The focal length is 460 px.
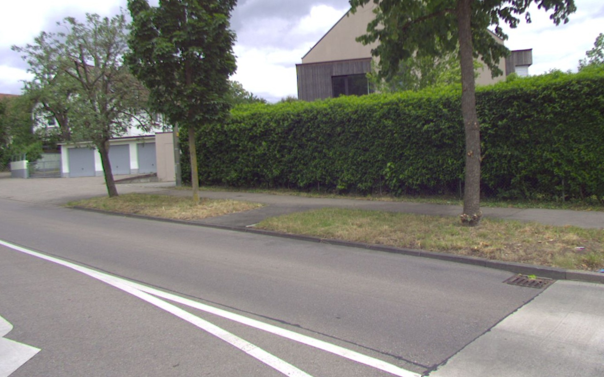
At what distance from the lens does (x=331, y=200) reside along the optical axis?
13536mm

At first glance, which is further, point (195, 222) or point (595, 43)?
point (595, 43)

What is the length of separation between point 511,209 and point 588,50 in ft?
27.5

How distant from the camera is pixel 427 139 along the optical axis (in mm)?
12049

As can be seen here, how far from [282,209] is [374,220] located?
3.60m

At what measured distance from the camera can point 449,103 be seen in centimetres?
1154

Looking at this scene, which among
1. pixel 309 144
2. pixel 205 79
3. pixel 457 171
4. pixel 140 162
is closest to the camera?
pixel 457 171

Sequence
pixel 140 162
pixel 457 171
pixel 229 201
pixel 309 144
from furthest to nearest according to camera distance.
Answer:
pixel 140 162
pixel 309 144
pixel 229 201
pixel 457 171

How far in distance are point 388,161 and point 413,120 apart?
4.59 ft

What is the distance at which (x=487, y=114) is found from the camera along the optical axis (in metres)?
10.8

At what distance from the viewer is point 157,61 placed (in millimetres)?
13623

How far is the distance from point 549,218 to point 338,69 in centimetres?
1907

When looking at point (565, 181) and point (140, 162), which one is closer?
point (565, 181)

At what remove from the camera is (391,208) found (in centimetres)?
1103

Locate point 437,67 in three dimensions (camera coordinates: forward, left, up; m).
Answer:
(16.17, -4.94, 4.27)

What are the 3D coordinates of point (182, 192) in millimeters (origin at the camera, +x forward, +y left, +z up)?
(18724, 4672, -140)

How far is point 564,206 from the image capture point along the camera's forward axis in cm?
968

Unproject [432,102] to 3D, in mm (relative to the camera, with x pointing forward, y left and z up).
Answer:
(11899, -3491, 2225)

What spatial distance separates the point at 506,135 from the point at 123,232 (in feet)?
29.2

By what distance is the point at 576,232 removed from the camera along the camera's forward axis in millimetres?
6961

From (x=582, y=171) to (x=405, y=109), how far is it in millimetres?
4709

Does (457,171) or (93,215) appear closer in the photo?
(457,171)

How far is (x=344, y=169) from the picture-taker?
1408 centimetres
